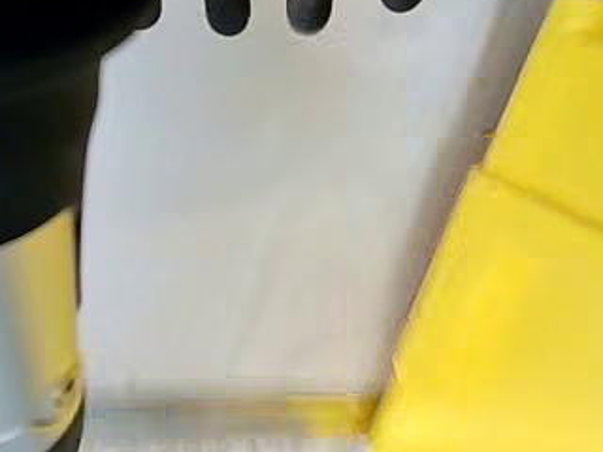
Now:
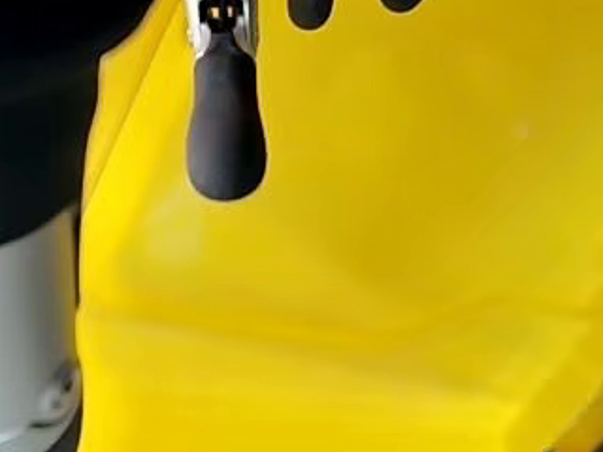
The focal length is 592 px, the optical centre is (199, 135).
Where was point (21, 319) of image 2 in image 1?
on the gripper
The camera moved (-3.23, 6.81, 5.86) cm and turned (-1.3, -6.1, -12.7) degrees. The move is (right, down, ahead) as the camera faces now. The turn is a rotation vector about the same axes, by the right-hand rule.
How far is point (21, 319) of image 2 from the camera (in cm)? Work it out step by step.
Same point in image 1: it moves with the camera, so can't triangulate
Depth ≈ 7.4 cm
